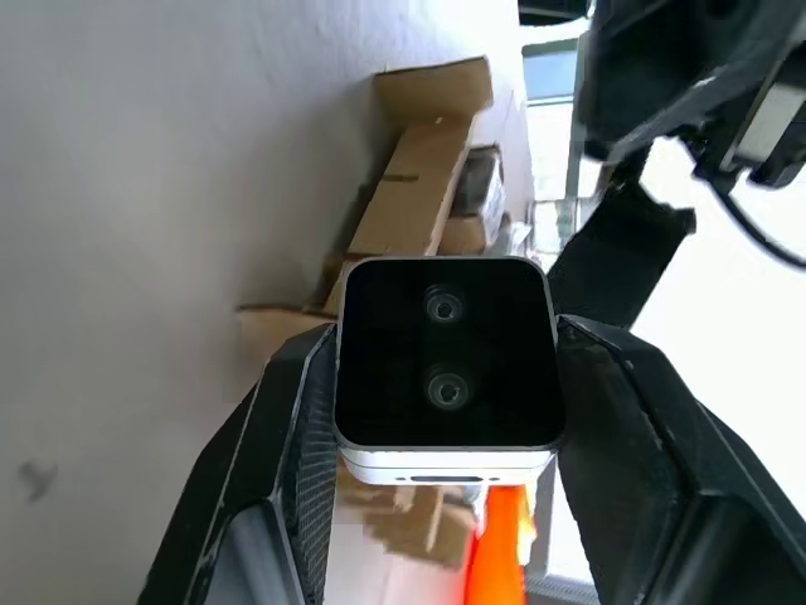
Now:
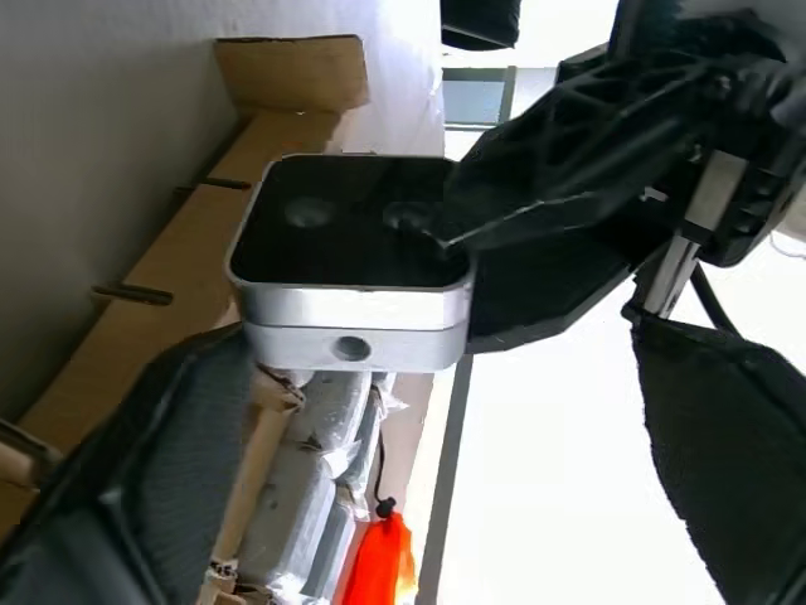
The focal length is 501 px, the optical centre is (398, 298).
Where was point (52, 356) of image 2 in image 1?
[309, 306]
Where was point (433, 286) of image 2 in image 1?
moved
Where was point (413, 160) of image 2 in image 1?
moved
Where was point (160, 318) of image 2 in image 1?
hidden
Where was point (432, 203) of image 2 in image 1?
moved
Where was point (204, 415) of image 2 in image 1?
on the gripper
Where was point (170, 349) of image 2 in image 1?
on the gripper
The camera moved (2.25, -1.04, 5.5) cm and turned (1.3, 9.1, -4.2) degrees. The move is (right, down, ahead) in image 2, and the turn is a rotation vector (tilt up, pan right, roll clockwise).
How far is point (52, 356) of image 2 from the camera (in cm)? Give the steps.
In image 1: (309, 306)
Lens distortion: small
With the camera's turn undone = (309, 306) rotated by (-1.3, -9.1, 4.2) degrees = (223, 308)
Disparity in x = 223 - 52 = 171 px
Pixels from centre = 223 - 398 = -175 px
Depth = (focal length · move right - pixels from centre · move ahead) / disparity = (501 · 2.25 - (-175) · 5.5) / 171 = (1127.25 - (-962.5)) / 171 = 2089.75 / 171 = 12.2 cm
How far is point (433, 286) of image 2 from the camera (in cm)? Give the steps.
In image 1: it moved, so can't triangulate
Depth ≈ 7.7 cm
